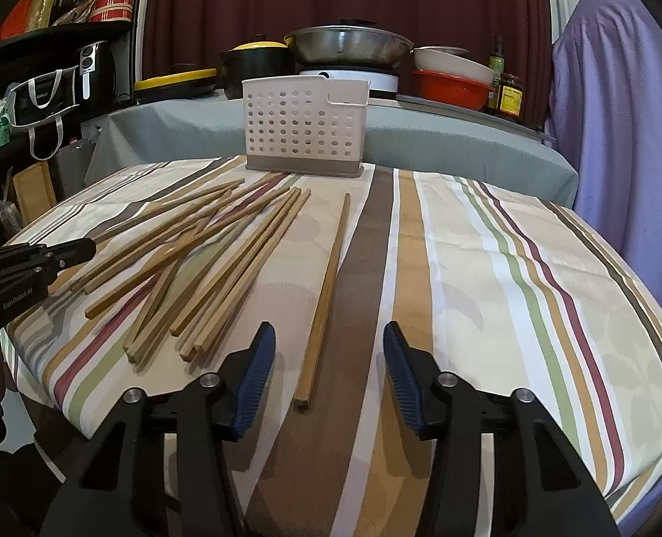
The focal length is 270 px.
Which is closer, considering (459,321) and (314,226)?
(459,321)

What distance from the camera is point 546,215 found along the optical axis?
313 millimetres

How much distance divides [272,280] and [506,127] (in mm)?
614

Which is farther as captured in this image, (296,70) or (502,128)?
(296,70)

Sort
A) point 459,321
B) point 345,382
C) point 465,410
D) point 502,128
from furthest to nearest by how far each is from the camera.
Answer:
point 502,128, point 459,321, point 345,382, point 465,410

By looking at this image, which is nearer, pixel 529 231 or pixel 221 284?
pixel 221 284

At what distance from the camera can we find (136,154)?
603mm

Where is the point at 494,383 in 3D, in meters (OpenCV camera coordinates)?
(0.083, 0.060, 0.111)

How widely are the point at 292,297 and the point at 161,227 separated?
160 millimetres

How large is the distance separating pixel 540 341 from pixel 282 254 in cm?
19.2

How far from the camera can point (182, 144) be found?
1.803 ft

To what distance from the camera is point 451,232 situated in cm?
24.1

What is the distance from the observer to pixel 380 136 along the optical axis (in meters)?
0.461

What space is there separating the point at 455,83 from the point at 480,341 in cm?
58.7

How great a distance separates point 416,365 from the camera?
88mm

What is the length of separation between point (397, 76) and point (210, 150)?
485 mm

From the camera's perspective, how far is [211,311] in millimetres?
139

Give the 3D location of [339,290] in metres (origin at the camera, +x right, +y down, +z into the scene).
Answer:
(0.005, 0.014, 0.168)

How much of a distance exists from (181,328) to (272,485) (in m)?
0.089

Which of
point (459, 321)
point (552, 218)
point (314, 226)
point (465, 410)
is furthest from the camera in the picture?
point (552, 218)

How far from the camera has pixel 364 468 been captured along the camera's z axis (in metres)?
0.082

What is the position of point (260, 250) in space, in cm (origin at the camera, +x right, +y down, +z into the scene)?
(-5.4, -1.3, 20.1)

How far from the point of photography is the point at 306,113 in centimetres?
32.4
